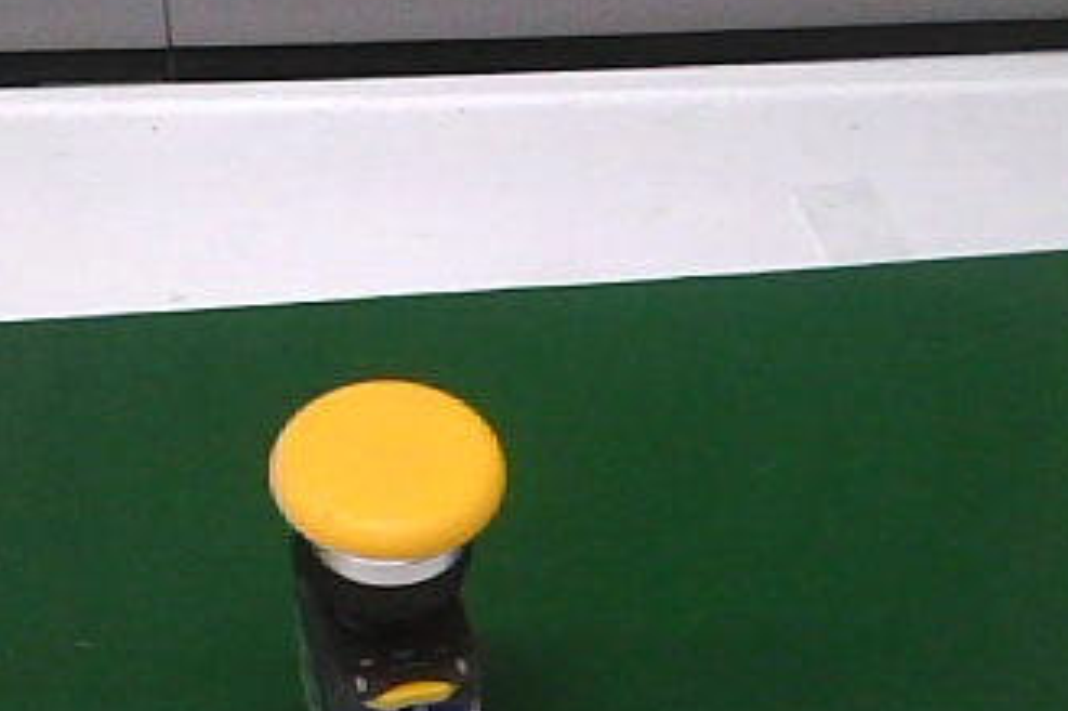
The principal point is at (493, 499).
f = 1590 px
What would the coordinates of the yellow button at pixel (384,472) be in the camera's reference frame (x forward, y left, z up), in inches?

(10.3, 0.7, 0.2)

